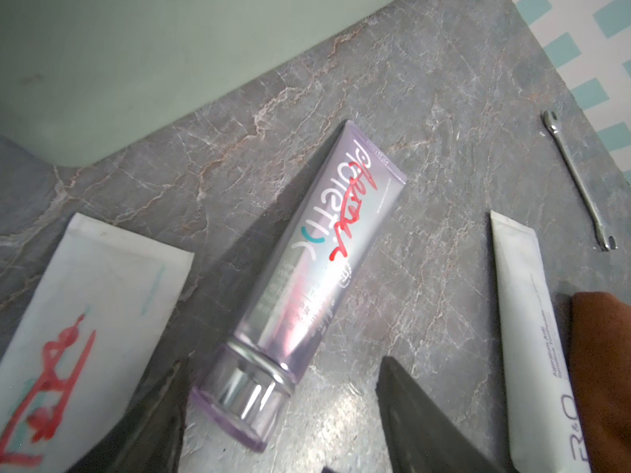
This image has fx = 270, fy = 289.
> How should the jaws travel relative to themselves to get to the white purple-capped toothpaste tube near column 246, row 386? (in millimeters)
12 mm to the left / 0 mm down / 2 mm back
